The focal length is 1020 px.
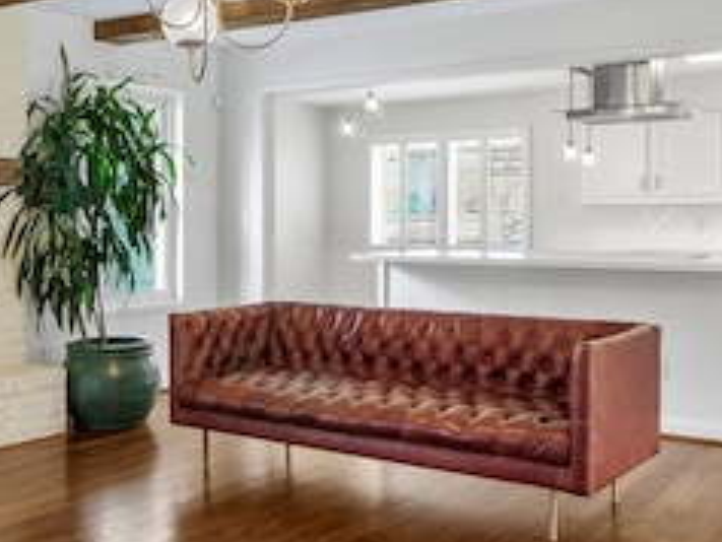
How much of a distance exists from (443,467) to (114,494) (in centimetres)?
145

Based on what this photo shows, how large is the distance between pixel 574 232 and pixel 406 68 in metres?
3.22

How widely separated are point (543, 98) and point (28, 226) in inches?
206

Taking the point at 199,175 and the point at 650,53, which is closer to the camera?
the point at 650,53

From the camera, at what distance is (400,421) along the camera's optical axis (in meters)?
4.29

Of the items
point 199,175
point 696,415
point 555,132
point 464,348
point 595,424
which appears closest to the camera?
point 595,424

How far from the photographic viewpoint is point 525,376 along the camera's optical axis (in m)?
4.82

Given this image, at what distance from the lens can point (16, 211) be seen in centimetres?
580

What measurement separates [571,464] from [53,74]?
13.1ft

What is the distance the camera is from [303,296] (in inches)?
399

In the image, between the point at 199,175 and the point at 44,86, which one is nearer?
the point at 44,86

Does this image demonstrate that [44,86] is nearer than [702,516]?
No

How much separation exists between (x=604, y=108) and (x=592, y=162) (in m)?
2.09

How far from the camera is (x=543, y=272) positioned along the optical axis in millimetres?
6415

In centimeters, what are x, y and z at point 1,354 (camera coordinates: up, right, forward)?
(-47, -207, 575)

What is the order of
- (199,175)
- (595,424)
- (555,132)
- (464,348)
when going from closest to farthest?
(595,424), (464,348), (199,175), (555,132)

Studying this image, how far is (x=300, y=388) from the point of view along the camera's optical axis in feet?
15.9

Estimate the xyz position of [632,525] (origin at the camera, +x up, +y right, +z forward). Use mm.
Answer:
(-988, 1052, 4272)

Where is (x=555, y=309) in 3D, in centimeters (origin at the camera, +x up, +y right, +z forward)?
(-21, 116, 637)

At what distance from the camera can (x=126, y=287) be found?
6754 mm

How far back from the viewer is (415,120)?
33.4ft

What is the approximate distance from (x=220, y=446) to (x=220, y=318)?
744 mm

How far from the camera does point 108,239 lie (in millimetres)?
5823
